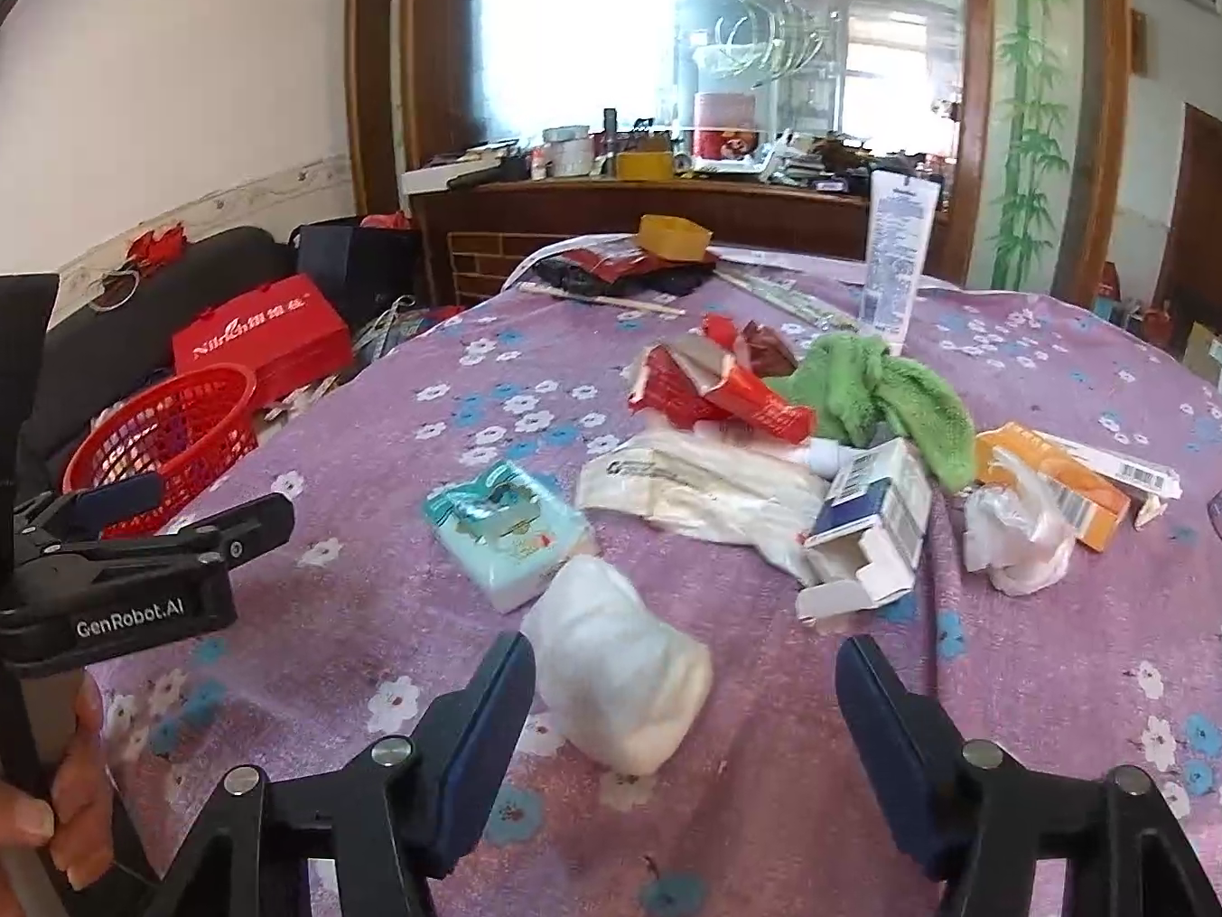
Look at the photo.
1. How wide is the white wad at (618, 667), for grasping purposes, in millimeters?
Around 63 mm across.
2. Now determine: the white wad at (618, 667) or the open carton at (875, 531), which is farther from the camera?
My answer is the open carton.
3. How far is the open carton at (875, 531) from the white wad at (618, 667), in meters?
0.108 m or so.
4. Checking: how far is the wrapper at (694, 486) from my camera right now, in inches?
10.0 in or so.
